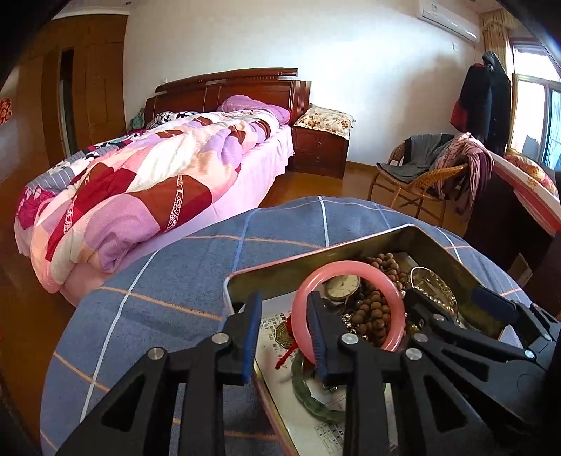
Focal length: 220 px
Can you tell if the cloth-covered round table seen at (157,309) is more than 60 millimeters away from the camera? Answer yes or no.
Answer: yes
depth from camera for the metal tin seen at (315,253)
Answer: around 163 millimeters
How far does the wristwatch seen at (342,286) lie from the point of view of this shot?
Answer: around 171 millimeters
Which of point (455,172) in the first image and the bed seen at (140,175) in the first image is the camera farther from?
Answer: point (455,172) in the first image
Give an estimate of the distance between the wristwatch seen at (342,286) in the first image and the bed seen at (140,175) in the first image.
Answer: around 695 millimeters
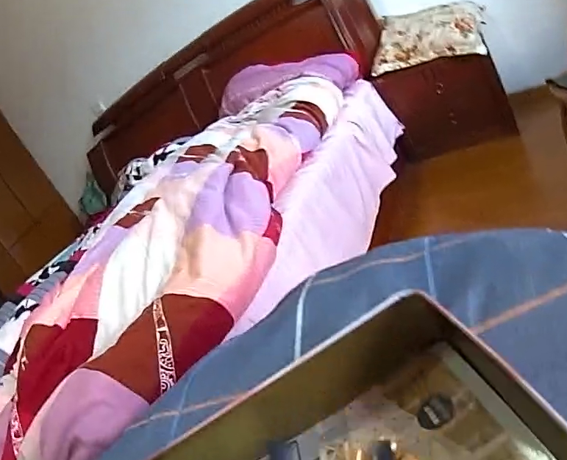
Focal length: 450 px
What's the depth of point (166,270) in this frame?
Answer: around 817 millimeters
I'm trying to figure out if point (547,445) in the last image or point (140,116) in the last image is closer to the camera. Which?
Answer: point (547,445) in the last image
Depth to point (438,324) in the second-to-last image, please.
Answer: around 83 millimeters
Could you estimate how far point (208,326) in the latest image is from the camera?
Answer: around 658 millimeters
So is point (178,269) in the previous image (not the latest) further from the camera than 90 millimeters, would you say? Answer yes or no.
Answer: yes
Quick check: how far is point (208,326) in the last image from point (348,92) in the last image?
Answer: around 1403 millimeters
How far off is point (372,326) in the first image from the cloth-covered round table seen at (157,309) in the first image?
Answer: around 165 millimeters
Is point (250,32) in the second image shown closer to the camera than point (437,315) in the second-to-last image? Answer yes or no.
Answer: no
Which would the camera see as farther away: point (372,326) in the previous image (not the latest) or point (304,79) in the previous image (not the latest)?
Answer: point (304,79) in the previous image (not the latest)
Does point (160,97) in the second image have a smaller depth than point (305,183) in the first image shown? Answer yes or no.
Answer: no
